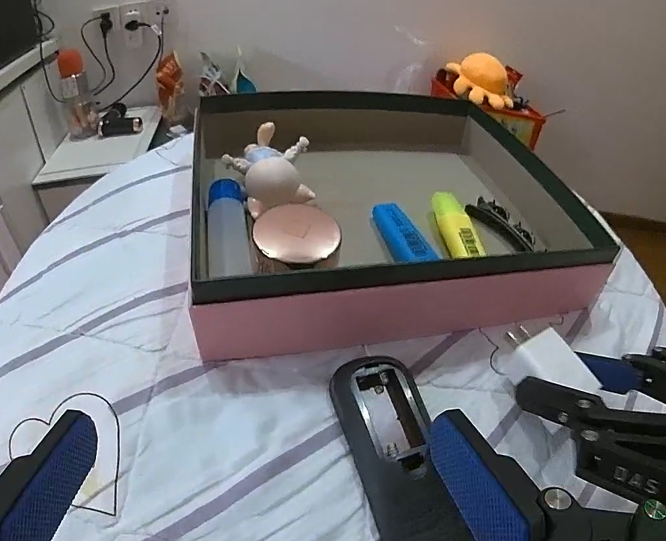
How far does the spot at 33,150 lie from the point of view of this shot (inches)? -> 31
In this image, is the spot at 36,382 over 12 inches away from the camera? -> no
Check which of the spot at 88,480 and the spot at 389,306 is farther from the camera. -> spot at 389,306
Determine whether the spot at 225,397 is positioned at a distance of less than 3 inches from the camera. -> no
How far is the spot at 237,45 from me, looking through this camera (inches)? -> 40
What is the distance between the camera and the spot at 29,437 (inches)? -> 6
Measure the spot at 36,382 to the spot at 33,150, straight line. (Unit: inches) -> 36
